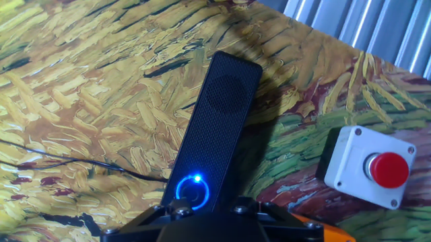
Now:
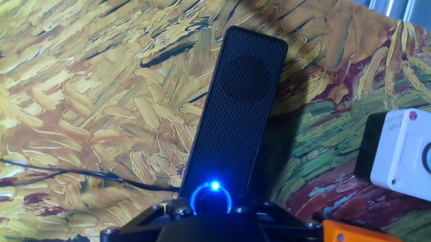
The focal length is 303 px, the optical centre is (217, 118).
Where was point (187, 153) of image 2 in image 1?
[177, 151]
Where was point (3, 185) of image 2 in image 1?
[24, 169]
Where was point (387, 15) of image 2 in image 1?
[353, 46]
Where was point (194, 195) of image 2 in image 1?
[178, 185]
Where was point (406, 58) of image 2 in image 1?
[366, 83]
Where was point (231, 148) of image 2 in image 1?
[211, 149]
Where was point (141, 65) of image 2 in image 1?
[144, 75]
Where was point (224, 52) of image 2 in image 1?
[211, 71]
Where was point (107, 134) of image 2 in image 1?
[112, 131]
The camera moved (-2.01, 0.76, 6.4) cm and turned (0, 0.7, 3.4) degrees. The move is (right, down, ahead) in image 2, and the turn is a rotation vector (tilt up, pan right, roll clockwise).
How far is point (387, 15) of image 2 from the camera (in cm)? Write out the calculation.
Match in image 1: (353, 46)
Lens distortion: small
Corrected for the turn = (353, 46) rotated by (0, -0.7, -3.4) degrees = (344, 39)
Disparity in x = 344 − 387 = -43 px
Pixels from centre = 344 − 217 = 127 px
Depth = (focal length × move right − pixels from centre × move ahead) ÷ disparity = (303 × (-2.01) − 127 × 6.4) ÷ (-43) = (-609.03 − 812.8) ÷ (-43) = -1421.83 ÷ (-43) = 33.1 cm
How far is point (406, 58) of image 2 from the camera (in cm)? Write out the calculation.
Match in image 1: (366, 83)
Lens distortion: small
Corrected for the turn = (366, 83) rotated by (0, -0.7, -3.4) degrees = (359, 75)
Disparity in x = 359 − 406 = -47 px
Pixels from centre = 359 − 217 = 142 px
Depth = (focal length × move right − pixels from centre × move ahead) ÷ disparity = (303 × (-2.01) − 142 × 6.4) ÷ (-47) = (-609.03 − 908.8) ÷ (-47) = -1517.83 ÷ (-47) = 32.3 cm
